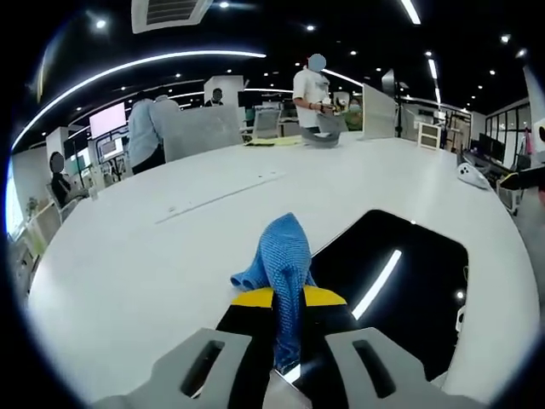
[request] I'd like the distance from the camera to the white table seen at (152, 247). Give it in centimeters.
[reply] 18.7 cm.
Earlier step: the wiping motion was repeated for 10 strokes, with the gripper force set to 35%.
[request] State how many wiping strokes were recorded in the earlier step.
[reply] The earlier step recorded 10 strokes.
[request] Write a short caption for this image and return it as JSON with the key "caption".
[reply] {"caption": "Gripper holding a blue cloth at a white table in a busy office"}
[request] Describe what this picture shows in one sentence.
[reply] A gripper holds a blue cloth over a white table beside a glossy black panel, with several people in an office-like room behind it.
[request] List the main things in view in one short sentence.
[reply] In view are a gripper, a blue cloth, a white table, a glossy black panel, several people, a pinkish screen, chairs and ceiling lights.
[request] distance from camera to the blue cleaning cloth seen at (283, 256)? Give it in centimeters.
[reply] 11.7 cm.
